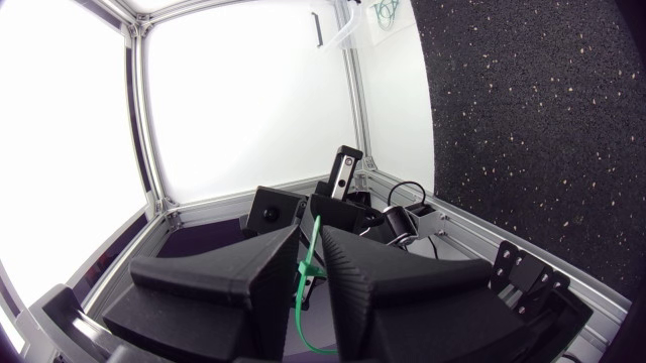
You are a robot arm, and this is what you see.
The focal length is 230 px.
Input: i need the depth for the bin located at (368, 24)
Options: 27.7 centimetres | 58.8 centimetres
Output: 58.8 centimetres
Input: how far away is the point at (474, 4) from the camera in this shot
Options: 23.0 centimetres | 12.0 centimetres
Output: 23.0 centimetres
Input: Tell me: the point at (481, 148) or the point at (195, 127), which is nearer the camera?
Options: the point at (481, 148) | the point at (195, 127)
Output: the point at (481, 148)
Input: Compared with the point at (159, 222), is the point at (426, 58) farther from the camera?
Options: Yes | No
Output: No
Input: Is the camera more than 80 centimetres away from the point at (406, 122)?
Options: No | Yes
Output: No
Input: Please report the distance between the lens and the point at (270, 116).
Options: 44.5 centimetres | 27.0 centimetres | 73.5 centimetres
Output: 73.5 centimetres
